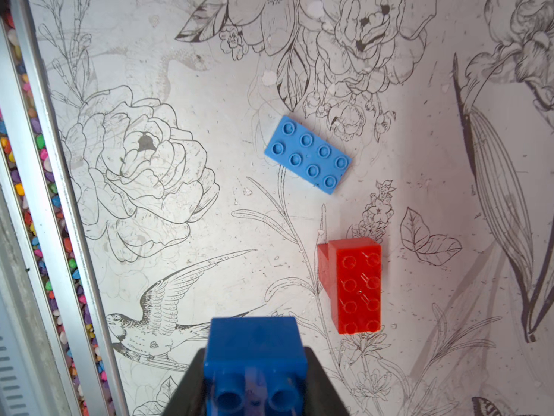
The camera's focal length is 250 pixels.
[request] Estimate the straight-line distance from the gripper tips to the short dark blue brick near x=252, y=350. (Unit: centimeters)
[reply] 1.9 cm.
[request] Along the direction of approach, how far does the long red brick near x=357, y=287 lie ahead of the tips? (Unit: centimeters)
[reply] 7.8 cm.
[request] Please say distance from gripper finger tip until the long light blue brick near x=308, y=154. (Unit: centimeters)
[reply] 14.8 cm.
[request] Looking at the gripper, is the long red brick near x=357, y=287 off to its left or its right?
[reply] Right.
